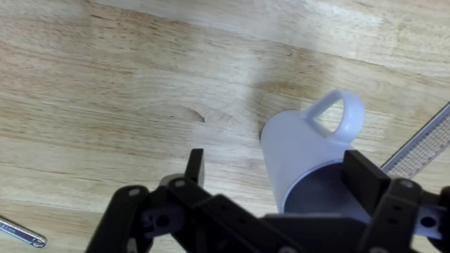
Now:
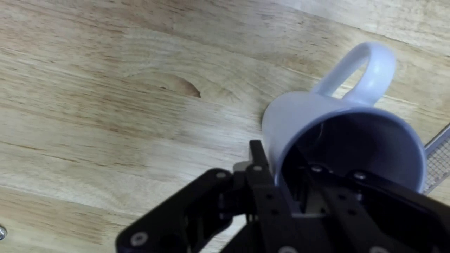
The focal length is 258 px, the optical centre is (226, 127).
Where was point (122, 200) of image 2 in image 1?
hidden
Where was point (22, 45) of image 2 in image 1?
[44, 90]
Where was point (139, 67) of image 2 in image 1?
[149, 101]
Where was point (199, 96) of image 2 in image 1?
[203, 121]
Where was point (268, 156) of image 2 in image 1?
moved
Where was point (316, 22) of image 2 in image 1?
[303, 53]
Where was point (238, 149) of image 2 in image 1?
[240, 161]
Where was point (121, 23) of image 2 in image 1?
[131, 65]
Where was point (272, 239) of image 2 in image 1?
on the gripper
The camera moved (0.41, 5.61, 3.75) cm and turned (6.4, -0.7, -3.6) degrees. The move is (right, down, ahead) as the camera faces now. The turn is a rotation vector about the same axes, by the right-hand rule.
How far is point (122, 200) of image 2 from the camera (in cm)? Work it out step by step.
Same point in image 1: hidden, so can't triangulate
Depth by eye ≈ 29.5 cm
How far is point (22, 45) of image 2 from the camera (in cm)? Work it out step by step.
Same point in image 1: (44, 90)
Lens distortion: small
With the camera's turn undone = (44, 90) rotated by (-6.4, 0.7, 3.6) degrees = (53, 108)
Shift in y = 108 − 45 = 63 px
Pixels from centre = 108 − 127 = -19 px
Depth = (focal length × move down − pixels from centre × move ahead) ÷ shift = (258 × 5.61 − (-19) × 3.75) ÷ 63 = (1447.38 − (-71.25)) ÷ 63 = 1518.63 ÷ 63 = 24.1 cm
